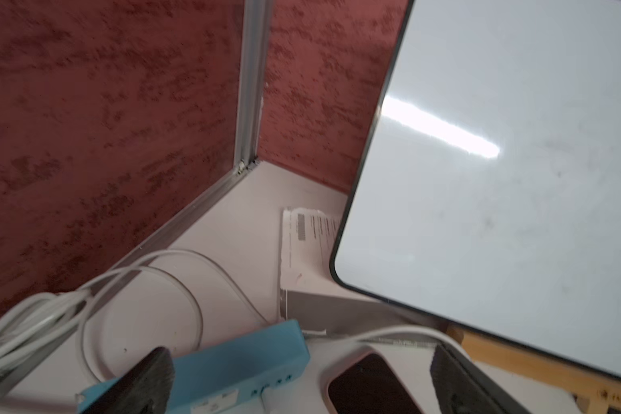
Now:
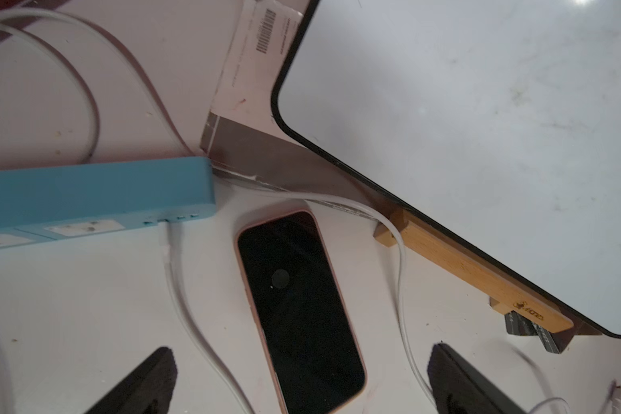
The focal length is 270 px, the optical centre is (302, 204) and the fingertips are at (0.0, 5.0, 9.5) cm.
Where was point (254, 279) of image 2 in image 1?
out of view
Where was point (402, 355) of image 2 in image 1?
out of view
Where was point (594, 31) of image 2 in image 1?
[507, 181]
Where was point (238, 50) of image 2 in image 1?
[287, 243]
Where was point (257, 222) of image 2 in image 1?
[339, 372]
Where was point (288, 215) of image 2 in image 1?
[361, 359]
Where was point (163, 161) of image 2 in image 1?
[260, 331]
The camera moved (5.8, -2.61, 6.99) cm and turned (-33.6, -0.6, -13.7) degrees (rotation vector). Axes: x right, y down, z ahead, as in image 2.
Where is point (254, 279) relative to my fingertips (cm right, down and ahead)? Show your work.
Match in image 1: out of view, so can't triangulate
Depth ≈ 21.3 cm
Right of the camera ≈ -3.8 cm
Down from the camera ≈ 5.5 cm
From the fingertips = (right, down, depth) - fingertips = (-3.8, 5.5, 21.3) - (0.0, 5.0, 9.5) = (-3.8, 0.5, 11.8) cm
Between the fingers? no
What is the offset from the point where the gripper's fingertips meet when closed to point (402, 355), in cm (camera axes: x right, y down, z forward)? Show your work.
Match in image 1: out of view, so can't triangulate
Depth ≈ 25.0 cm
Right of the camera ≈ 9.3 cm
Down from the camera ≈ 13.1 cm
From the fingertips = (right, down, depth) - fingertips = (9.3, 13.1, 25.0) - (0.0, 5.0, 9.5) = (9.3, 8.1, 15.5) cm
Between the fingers? no
